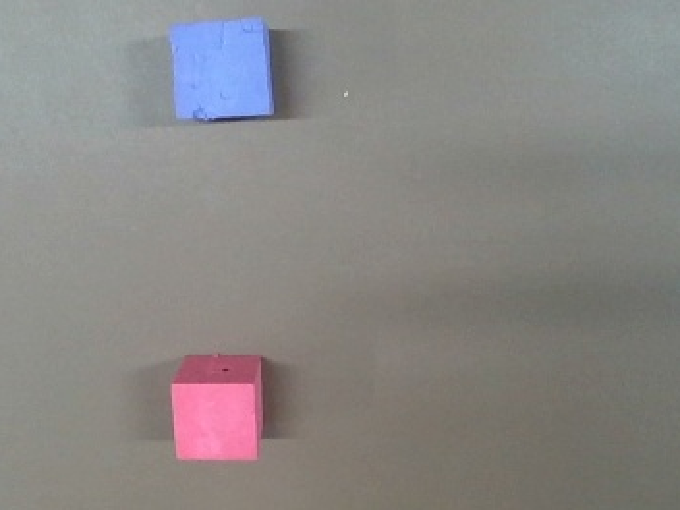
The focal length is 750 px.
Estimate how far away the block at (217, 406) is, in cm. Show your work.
Physical size ≈ 7.7 cm
Endpoints: (217, 356), (217, 458)
Apparent size = 458 − 356 = 102 px
Distance from the camera = focal length × physical size ÷ apparent size = 750 × 7.7 ÷ 102 = 56.6 cm
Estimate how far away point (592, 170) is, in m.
0.535
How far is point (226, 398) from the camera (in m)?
0.532
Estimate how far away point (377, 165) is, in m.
0.541
